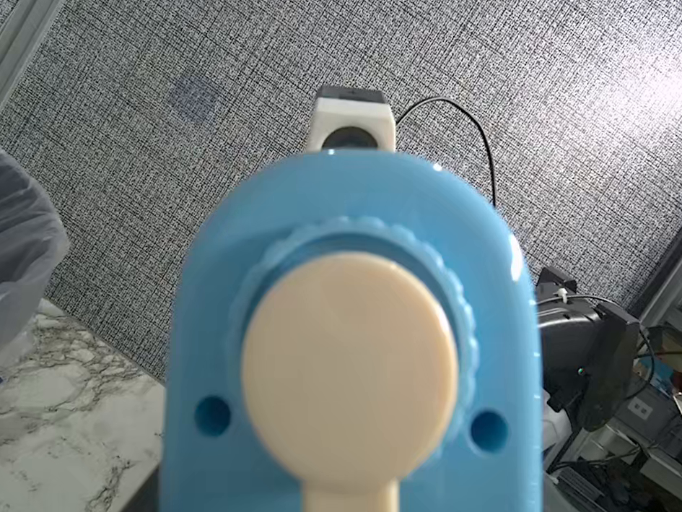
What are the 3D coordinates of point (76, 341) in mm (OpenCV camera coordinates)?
(-350, 102, 653)

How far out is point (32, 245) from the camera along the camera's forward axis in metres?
0.235

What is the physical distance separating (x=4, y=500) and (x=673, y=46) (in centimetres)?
92.9

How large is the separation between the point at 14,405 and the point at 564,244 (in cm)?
71.7

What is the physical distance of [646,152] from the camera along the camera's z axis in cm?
69.6

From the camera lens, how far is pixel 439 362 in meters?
0.066

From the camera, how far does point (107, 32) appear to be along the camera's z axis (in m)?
0.692

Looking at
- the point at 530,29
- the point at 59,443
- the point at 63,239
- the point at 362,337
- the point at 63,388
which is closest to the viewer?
the point at 362,337

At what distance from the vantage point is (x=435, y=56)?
684mm

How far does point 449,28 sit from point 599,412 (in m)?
0.497

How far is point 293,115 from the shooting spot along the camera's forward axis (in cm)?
70.5

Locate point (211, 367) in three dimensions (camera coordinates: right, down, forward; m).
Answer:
(-0.020, 0.016, 0.077)

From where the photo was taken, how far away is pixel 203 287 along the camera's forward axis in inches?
2.99

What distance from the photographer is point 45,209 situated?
0.256 metres

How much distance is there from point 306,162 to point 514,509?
5.8cm

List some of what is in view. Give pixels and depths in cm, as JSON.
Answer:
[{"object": "crank handle", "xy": [351, 504], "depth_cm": 6.8}]

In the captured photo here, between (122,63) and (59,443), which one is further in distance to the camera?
(122,63)

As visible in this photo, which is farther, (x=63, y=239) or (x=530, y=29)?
(x=530, y=29)
